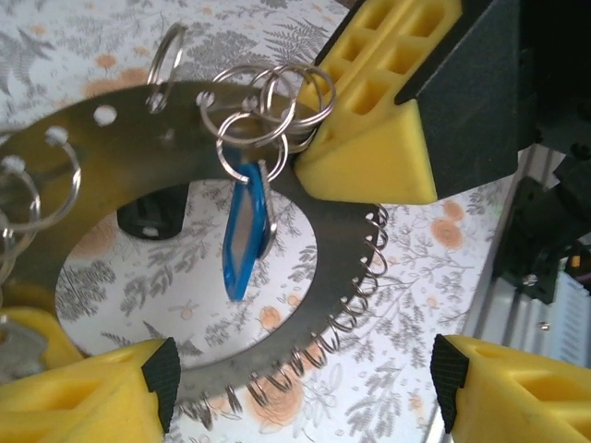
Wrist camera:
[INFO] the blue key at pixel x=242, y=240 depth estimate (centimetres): 10.3
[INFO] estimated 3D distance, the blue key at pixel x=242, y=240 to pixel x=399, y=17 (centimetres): 7.6
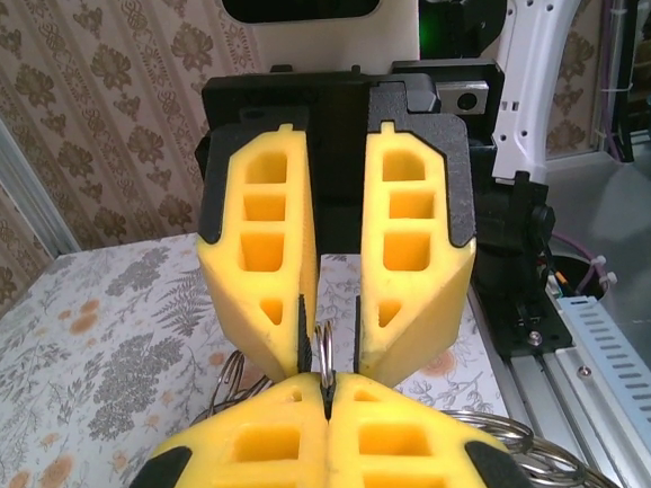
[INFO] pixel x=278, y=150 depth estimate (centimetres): 11.5
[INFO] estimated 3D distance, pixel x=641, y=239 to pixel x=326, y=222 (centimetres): 53.3
